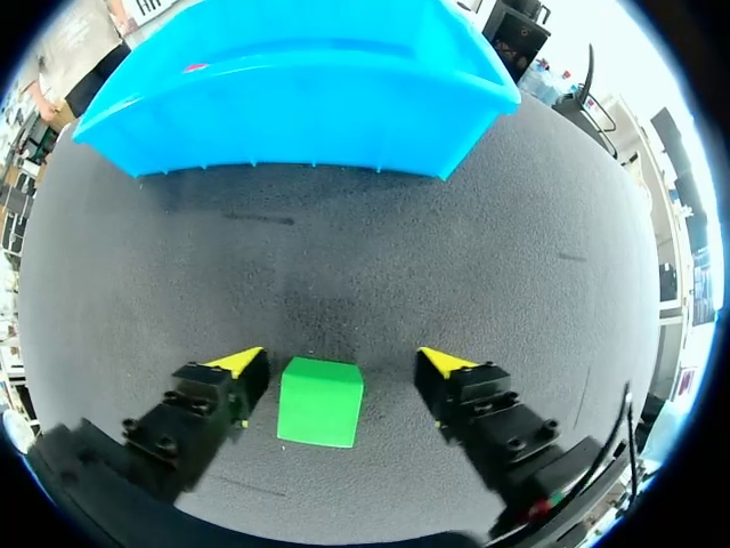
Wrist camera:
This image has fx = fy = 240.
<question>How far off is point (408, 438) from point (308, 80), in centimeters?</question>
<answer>about 15.8 centimeters</answer>
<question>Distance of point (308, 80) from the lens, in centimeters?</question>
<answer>about 6.2 centimeters</answer>
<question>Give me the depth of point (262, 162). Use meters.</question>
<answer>about 0.118 meters</answer>
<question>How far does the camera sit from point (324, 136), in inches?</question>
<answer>about 3.8 inches</answer>
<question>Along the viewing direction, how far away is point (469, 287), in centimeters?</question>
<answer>about 11.0 centimeters</answer>
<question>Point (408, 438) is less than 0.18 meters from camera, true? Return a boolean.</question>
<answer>true</answer>
